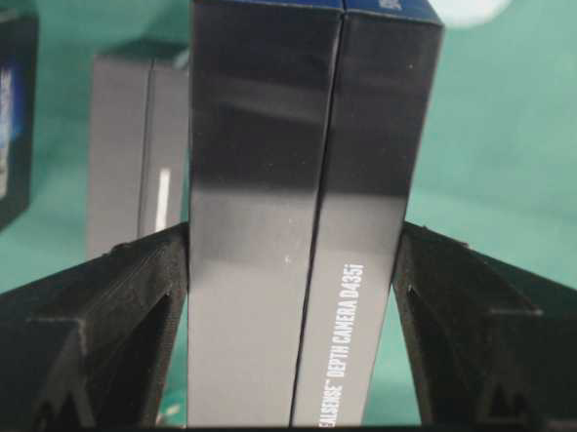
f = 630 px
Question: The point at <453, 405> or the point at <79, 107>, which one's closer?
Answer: point at <453, 405>

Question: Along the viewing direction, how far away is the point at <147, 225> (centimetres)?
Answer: 36.6

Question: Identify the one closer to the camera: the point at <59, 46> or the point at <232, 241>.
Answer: point at <232, 241>

